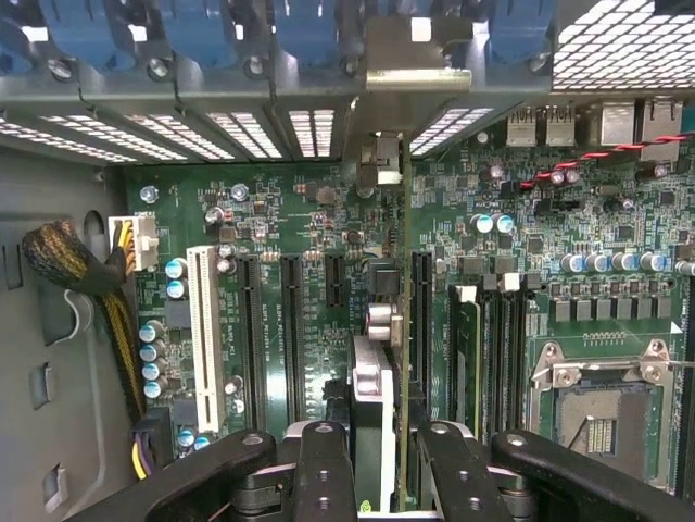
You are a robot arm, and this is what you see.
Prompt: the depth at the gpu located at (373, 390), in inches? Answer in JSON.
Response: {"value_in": 5.3}

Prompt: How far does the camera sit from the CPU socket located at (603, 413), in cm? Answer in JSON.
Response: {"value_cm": 21.7}

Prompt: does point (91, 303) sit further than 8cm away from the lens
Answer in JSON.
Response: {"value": true}

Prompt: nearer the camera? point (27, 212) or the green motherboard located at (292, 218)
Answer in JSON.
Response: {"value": "point (27, 212)"}

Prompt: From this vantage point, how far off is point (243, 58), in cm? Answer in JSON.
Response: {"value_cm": 8.9}

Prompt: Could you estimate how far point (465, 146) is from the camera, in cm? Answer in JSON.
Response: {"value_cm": 20.1}

